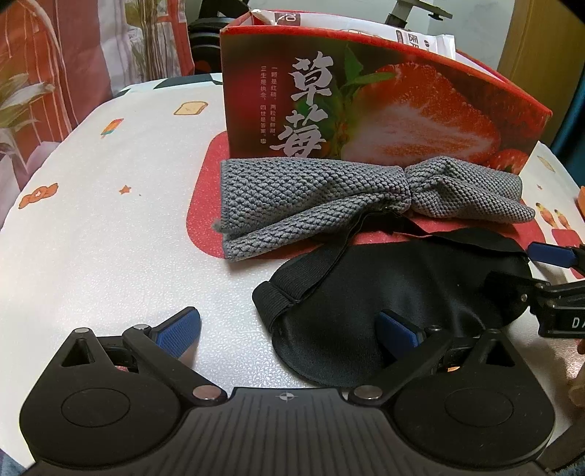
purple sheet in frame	no
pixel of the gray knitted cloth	(329, 197)
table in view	yes
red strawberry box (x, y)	(384, 110)
